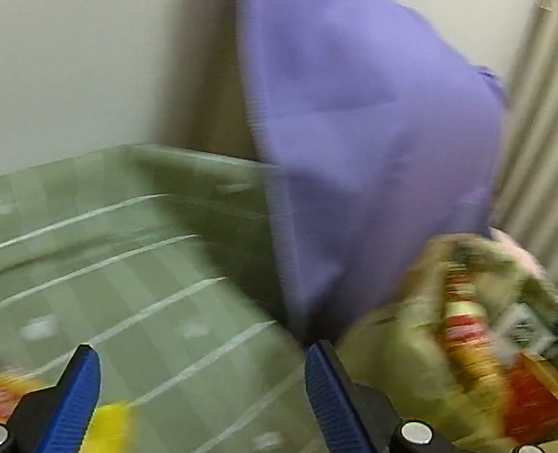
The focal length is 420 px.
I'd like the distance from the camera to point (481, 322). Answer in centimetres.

I'd say 26.9 cm.

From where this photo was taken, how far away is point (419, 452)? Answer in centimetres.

Maybe 7.1 cm.

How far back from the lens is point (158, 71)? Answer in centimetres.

Depth: 30.6 cm.

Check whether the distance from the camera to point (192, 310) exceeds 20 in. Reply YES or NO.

NO

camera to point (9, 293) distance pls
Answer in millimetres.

I'd estimate 227 mm.

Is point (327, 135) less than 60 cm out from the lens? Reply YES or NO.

YES

